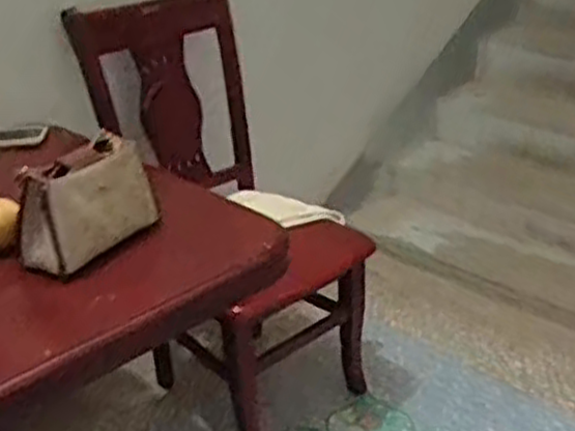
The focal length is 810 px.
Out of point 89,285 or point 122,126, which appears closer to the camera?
point 89,285

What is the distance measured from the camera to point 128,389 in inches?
76.28

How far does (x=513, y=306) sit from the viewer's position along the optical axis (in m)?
2.287

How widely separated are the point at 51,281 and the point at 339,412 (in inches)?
39.34

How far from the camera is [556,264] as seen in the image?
2.451 metres

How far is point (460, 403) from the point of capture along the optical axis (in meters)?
1.964

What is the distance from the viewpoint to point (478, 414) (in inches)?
76.02

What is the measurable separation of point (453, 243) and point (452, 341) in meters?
0.442

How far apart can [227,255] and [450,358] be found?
3.325 feet

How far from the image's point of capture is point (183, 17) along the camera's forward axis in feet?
5.810

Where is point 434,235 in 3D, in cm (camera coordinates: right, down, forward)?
(46.1, 6.3, 254.2)

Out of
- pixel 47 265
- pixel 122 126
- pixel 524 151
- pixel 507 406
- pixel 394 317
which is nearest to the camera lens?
pixel 47 265

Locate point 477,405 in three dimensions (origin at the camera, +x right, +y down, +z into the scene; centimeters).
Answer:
(45.7, 45.9, 195.6)

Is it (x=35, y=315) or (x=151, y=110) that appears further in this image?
(x=151, y=110)

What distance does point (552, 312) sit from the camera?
2.242 metres

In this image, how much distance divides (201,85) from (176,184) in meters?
0.669

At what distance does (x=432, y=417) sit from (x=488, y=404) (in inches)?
5.71

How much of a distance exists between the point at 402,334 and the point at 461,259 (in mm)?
414

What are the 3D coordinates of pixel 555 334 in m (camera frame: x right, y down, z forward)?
(0.712, 0.315, 2.151)

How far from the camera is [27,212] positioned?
1158mm

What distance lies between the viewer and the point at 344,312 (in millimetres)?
1982

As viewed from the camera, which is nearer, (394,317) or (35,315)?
(35,315)

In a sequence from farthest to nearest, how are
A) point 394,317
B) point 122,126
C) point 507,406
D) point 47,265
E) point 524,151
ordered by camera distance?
point 524,151
point 394,317
point 507,406
point 122,126
point 47,265
